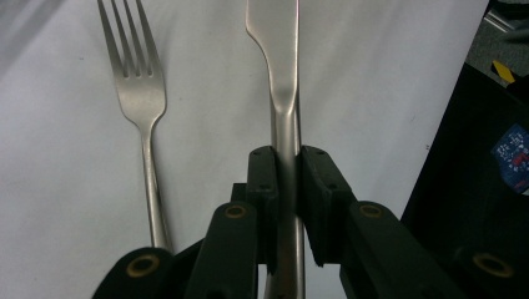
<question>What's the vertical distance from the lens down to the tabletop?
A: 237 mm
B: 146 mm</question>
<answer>B</answer>
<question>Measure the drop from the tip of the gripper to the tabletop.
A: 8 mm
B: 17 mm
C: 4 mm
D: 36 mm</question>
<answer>D</answer>
